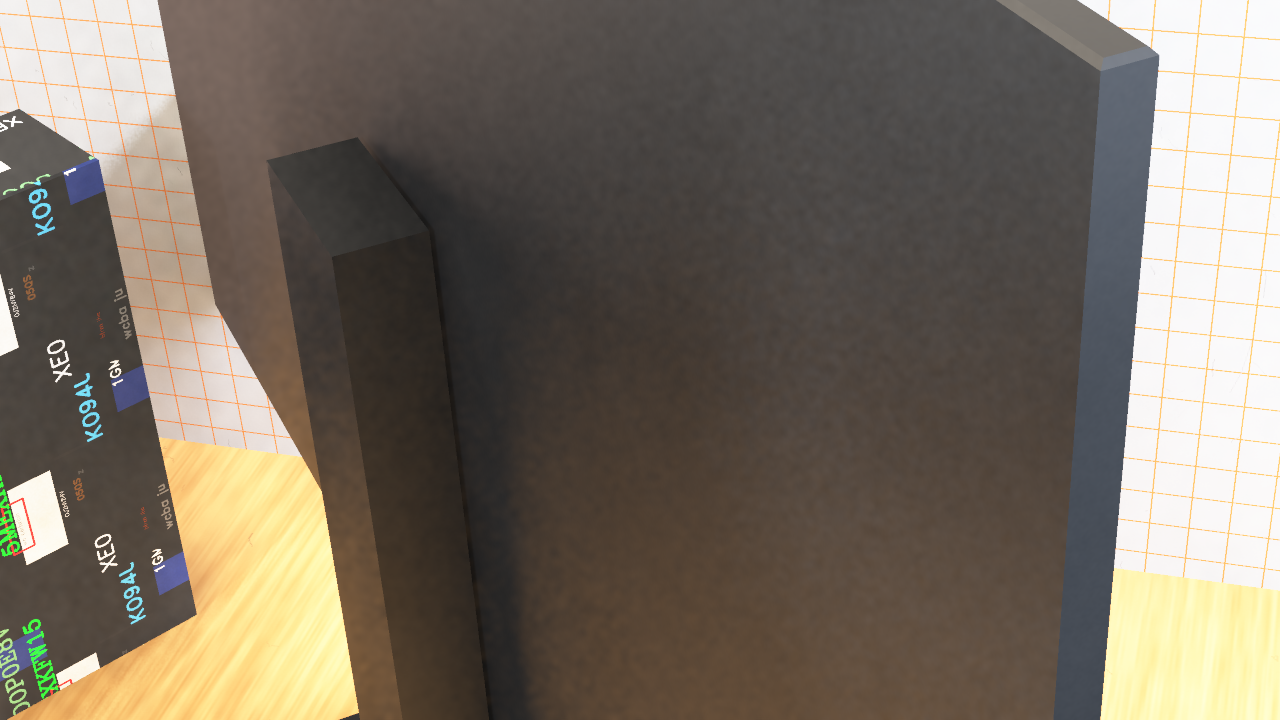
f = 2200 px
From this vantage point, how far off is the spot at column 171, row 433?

Seen from the camera, the spot at column 171, row 433 lies at a depth of 0.953 meters.

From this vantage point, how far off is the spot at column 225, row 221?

Seen from the camera, the spot at column 225, row 221 lies at a depth of 0.818 meters.

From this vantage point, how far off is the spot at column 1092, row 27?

Seen from the camera, the spot at column 1092, row 27 lies at a depth of 0.255 meters.

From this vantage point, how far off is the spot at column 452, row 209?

Seen from the camera, the spot at column 452, row 209 lies at a depth of 0.519 meters.

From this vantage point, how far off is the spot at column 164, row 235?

Seen from the camera, the spot at column 164, row 235 lies at a depth of 0.892 meters.

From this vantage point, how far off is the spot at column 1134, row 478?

Seen from the camera, the spot at column 1134, row 478 lies at a depth of 0.825 meters.

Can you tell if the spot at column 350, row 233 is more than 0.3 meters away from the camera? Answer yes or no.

yes

